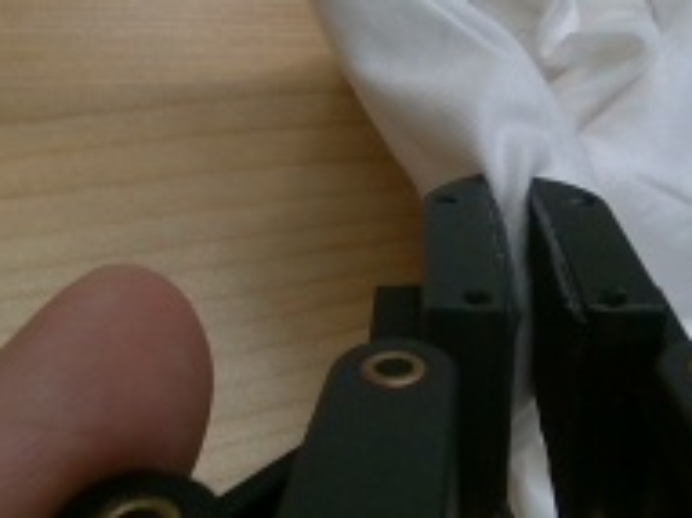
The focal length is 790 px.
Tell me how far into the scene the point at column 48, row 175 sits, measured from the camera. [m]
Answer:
The depth of the point at column 48, row 175 is 0.146 m.
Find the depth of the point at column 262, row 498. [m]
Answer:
The z-distance from the camera to the point at column 262, row 498 is 0.067 m.
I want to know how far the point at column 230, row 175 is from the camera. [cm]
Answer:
The range from the camera to the point at column 230, row 175 is 15.5 cm.
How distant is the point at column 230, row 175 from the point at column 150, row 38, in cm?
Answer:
Measured point to point, the point at column 150, row 38 and the point at column 230, row 175 are 3.7 cm apart.
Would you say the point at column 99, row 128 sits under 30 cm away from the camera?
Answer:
yep
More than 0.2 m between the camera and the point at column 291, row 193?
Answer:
nope
